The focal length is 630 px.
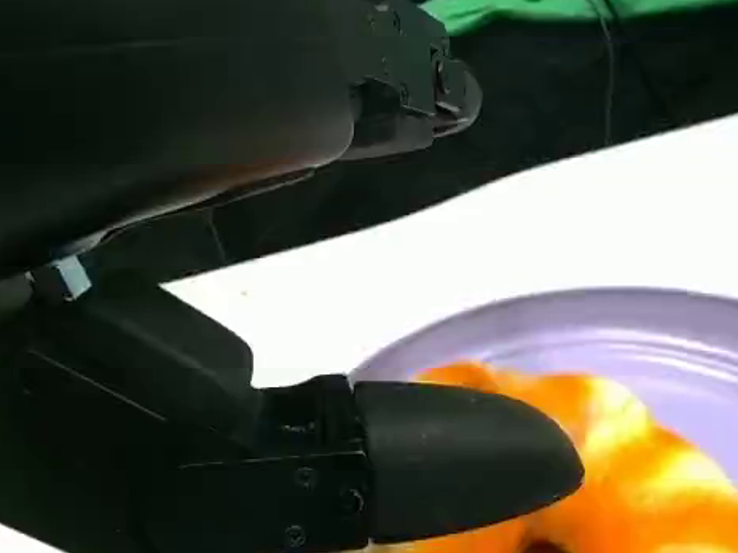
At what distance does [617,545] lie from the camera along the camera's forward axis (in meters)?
0.16

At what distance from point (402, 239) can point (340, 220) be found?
0.999 feet

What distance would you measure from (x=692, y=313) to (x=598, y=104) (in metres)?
0.50

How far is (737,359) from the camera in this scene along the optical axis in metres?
0.23

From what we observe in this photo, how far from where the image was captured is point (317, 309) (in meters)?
0.38

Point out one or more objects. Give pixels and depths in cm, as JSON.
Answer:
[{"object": "plate", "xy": [737, 348], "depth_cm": 23.6}]

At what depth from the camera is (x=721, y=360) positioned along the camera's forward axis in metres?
0.24

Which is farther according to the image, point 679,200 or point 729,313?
point 679,200

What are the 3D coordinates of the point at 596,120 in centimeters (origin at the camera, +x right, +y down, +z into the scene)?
(24.8, -17.0, 69.7)

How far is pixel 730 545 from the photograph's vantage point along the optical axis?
0.15m

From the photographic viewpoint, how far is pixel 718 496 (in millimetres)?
160

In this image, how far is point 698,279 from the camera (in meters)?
0.32

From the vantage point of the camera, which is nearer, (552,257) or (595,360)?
(595,360)

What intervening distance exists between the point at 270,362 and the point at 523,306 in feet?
0.46

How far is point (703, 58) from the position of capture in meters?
0.68

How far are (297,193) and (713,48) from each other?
0.47 m

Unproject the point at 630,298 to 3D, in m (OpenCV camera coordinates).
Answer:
(0.109, 0.010, 0.262)

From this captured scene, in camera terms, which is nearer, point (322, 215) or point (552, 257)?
point (552, 257)
